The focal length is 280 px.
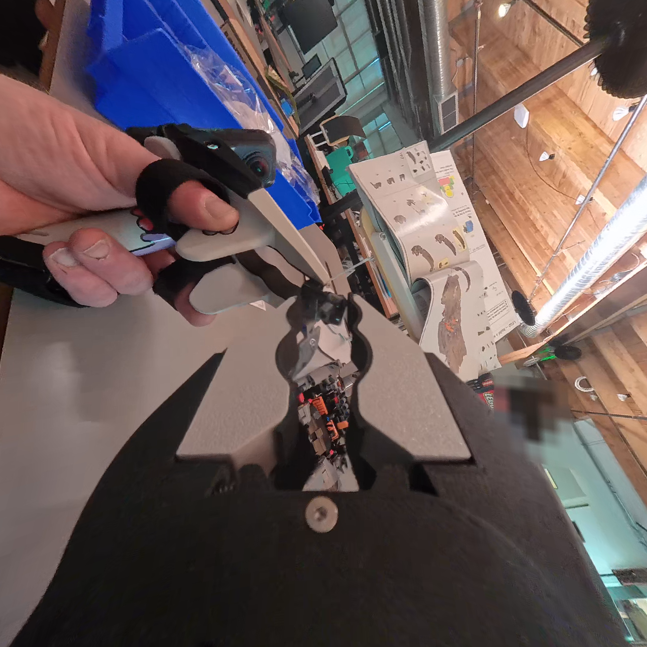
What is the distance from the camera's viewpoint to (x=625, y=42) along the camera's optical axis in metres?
0.837

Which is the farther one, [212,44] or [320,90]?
[320,90]

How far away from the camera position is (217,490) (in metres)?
0.058

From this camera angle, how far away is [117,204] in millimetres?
153

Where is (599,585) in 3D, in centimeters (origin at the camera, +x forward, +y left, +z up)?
(41.8, -42.1, -39.9)

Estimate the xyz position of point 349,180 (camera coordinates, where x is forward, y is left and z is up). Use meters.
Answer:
(2.692, -0.261, 1.394)

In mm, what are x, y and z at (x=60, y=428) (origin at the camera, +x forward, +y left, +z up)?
(153, 145, -58)

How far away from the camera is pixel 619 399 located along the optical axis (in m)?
4.752

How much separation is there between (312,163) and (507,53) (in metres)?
3.429

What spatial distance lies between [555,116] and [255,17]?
416.0 cm

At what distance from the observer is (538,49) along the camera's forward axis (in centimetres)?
339.9

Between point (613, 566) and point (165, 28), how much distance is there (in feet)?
27.560

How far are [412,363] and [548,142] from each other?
4.790 meters

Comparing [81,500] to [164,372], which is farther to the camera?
[164,372]

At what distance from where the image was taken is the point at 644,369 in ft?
13.610

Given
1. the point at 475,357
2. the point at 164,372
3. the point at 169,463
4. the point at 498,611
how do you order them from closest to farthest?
the point at 498,611 → the point at 169,463 → the point at 164,372 → the point at 475,357

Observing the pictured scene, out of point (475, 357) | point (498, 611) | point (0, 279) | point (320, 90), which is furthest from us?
point (320, 90)

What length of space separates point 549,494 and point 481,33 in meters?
6.261

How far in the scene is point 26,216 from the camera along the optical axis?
140mm

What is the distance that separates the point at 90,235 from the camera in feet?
0.443

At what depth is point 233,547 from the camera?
45mm

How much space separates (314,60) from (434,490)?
18.927ft
